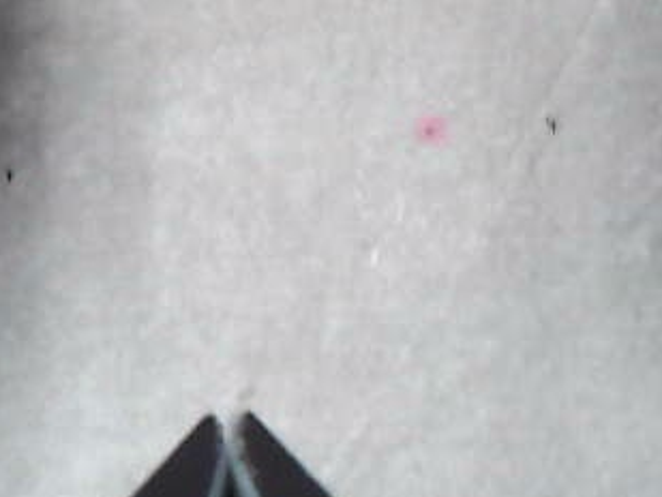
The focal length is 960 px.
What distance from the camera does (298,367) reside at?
0.324 meters

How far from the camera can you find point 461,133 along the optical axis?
1.060 ft

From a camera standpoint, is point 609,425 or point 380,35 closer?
point 609,425

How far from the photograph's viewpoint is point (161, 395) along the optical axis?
0.334m

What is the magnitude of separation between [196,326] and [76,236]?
6.0 centimetres

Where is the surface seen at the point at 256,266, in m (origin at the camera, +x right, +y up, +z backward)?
(-0.026, -0.006, -0.333)

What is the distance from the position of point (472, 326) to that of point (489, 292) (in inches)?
0.48

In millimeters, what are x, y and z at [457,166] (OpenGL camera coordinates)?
(41, 27, -322)

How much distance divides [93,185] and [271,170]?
0.070m

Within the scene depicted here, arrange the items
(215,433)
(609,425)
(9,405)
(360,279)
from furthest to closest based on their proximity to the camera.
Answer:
1. (9,405)
2. (360,279)
3. (609,425)
4. (215,433)

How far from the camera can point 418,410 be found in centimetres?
31.1

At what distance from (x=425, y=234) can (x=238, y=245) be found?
6.5 centimetres

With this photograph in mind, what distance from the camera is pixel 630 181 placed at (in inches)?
12.10

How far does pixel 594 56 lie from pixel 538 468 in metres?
0.130

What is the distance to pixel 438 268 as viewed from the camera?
318mm

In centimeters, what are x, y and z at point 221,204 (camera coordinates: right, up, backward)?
(-3.9, 1.6, -34.0)

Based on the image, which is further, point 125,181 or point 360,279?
point 125,181

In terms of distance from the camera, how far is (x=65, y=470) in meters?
0.339

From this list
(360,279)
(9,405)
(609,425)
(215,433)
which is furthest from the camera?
(9,405)

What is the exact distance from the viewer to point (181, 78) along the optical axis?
0.353 metres

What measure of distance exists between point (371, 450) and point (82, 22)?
0.196 m

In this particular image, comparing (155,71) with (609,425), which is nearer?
(609,425)

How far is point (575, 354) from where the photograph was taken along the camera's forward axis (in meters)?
0.303
